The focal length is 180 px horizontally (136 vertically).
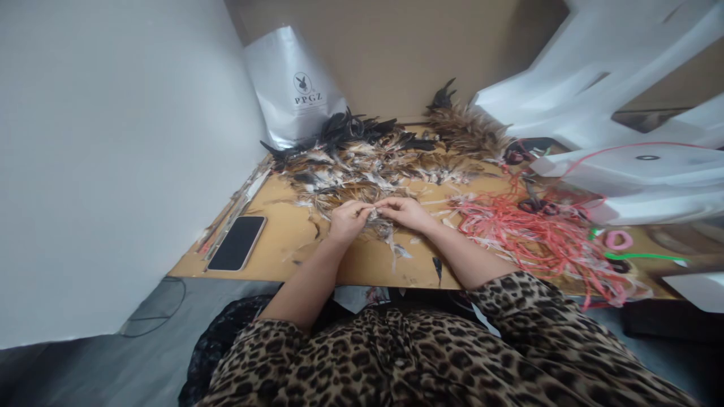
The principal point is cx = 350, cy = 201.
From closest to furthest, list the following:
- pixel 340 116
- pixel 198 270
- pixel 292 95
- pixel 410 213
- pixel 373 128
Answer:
pixel 410 213 < pixel 198 270 < pixel 292 95 < pixel 340 116 < pixel 373 128

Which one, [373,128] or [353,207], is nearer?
[353,207]

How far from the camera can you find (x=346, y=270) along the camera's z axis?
1.144 ft

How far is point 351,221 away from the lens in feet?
1.049

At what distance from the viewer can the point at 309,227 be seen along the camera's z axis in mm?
423

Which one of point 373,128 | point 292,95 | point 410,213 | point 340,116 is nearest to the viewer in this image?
point 410,213

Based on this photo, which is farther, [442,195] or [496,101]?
[496,101]

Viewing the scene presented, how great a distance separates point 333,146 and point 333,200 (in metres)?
0.222

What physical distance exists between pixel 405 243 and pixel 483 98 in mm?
737

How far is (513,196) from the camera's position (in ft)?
1.395

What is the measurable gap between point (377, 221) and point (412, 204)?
0.325 ft

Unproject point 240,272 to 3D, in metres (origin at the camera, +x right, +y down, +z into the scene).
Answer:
(-0.222, 0.191, 0.360)

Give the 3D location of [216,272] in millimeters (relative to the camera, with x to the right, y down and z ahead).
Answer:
(-278, 196, 369)

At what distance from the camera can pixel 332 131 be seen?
584mm

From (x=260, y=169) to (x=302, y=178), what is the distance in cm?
22.6

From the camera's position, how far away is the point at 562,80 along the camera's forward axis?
0.524m

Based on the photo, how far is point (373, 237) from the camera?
384 millimetres

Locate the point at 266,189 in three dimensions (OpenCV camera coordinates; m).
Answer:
(-0.254, -0.050, 0.535)

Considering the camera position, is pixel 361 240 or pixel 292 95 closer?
pixel 361 240

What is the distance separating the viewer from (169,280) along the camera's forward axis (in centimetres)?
108.1

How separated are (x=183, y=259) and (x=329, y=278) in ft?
1.153

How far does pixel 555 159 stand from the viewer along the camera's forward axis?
1.350 ft

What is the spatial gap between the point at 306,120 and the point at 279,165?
0.206 meters
